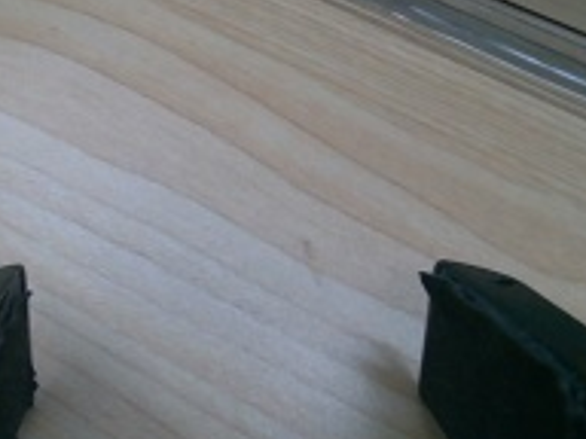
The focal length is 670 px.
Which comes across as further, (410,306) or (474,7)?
(474,7)

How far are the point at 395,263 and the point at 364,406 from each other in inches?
1.11

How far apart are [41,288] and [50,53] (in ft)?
0.190

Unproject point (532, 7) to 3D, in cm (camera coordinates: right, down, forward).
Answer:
(5.4, -4.9, 16.9)

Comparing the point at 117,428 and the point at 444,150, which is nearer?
the point at 117,428

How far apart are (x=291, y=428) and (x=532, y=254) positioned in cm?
5.7

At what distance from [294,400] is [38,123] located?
0.245 feet

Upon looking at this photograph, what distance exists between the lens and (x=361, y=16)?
15.9 cm

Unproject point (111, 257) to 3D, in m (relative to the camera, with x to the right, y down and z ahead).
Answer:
(-0.033, 0.007, 0.116)

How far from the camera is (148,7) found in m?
0.152

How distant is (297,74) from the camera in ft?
0.482

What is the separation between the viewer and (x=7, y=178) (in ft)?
0.397

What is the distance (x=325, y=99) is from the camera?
14.4 cm

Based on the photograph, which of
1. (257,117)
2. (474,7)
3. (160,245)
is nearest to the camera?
(160,245)

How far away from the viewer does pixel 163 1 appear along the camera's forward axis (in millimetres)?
154

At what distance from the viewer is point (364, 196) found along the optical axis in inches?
5.20

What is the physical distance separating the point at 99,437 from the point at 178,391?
0.048 feet

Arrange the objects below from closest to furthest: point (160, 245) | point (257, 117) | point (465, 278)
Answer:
1. point (465, 278)
2. point (160, 245)
3. point (257, 117)

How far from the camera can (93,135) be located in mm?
130

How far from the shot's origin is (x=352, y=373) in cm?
11.1

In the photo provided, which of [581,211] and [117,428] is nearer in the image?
[117,428]

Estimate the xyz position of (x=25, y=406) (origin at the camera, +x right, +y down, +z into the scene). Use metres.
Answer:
(-0.041, 0.029, 0.095)
